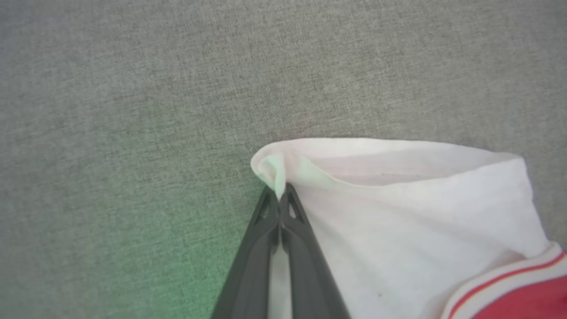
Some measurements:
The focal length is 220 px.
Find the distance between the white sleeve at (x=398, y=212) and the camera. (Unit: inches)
4.1 in
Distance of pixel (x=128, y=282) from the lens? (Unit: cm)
9.4 cm
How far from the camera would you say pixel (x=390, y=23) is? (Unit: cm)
10.3 cm
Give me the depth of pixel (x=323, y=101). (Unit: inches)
4.0 in
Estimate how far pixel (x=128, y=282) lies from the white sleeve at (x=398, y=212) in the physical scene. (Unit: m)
0.129 m
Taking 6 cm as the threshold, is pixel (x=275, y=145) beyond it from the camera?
yes
